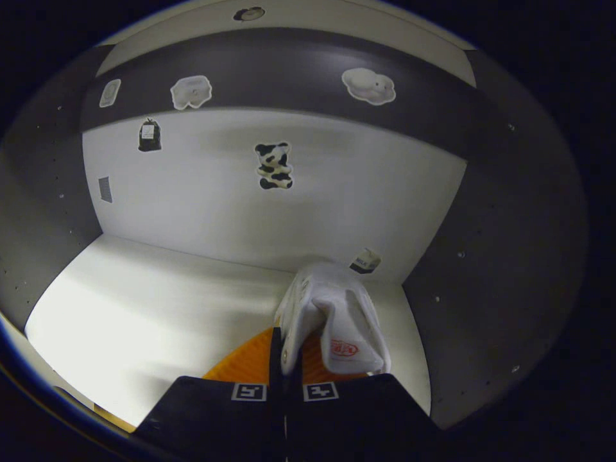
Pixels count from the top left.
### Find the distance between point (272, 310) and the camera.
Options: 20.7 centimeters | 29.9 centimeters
20.7 centimeters

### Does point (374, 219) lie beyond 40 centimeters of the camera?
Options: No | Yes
No

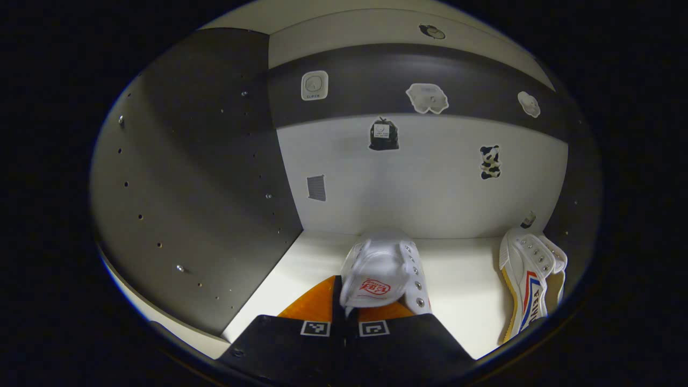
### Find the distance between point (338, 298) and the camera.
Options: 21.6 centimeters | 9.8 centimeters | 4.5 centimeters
9.8 centimeters

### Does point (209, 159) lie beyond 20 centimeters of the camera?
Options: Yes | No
No

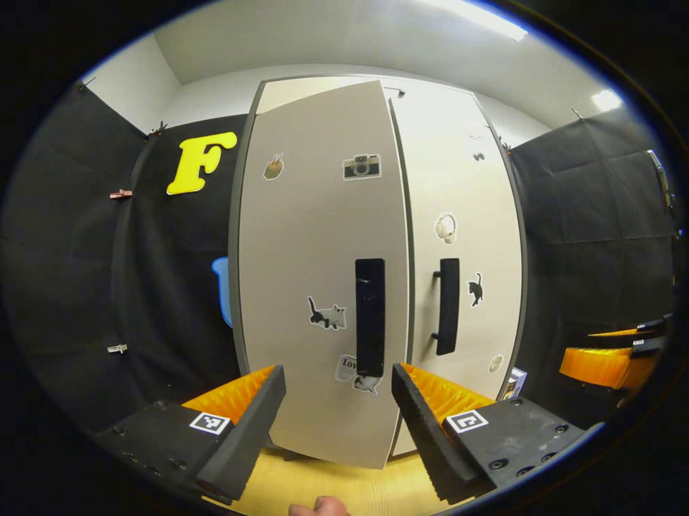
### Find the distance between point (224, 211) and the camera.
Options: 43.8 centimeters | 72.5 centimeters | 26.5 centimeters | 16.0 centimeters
72.5 centimeters

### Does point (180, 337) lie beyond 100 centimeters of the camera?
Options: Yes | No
No

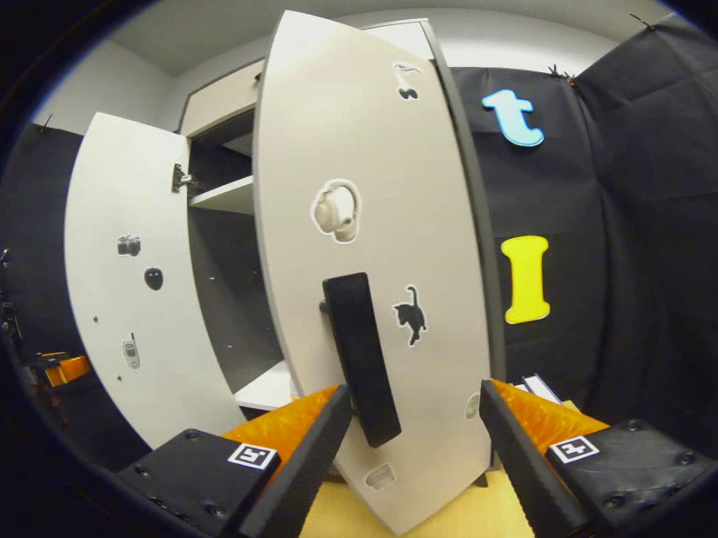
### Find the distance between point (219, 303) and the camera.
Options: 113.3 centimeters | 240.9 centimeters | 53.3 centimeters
53.3 centimeters

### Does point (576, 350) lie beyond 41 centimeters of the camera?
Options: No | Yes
Yes

